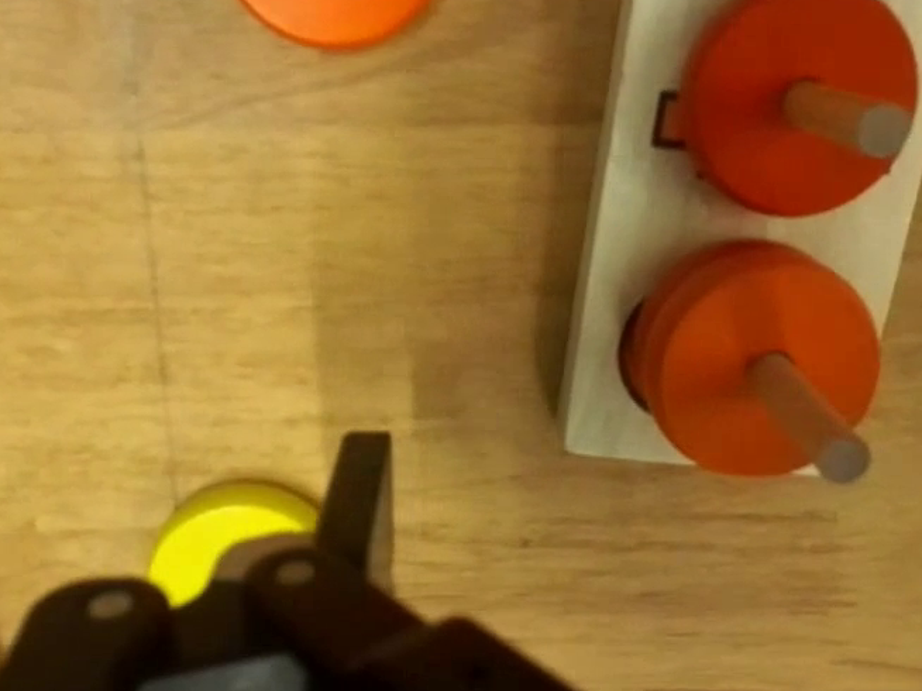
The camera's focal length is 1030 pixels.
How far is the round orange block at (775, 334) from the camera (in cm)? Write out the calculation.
True size: about 3.7 cm
Edge pixels: (661, 430), (841, 279)
Apparent size = sqrt((841 - 661)^2 + (430 - 279)^2) = 235 px
Distance from the camera = focal length * true size / apparent size = 1030 * 3.7 / 235 = 16.2 cm
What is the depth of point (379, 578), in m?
0.134
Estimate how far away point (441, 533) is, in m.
0.206
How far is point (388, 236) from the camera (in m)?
0.190
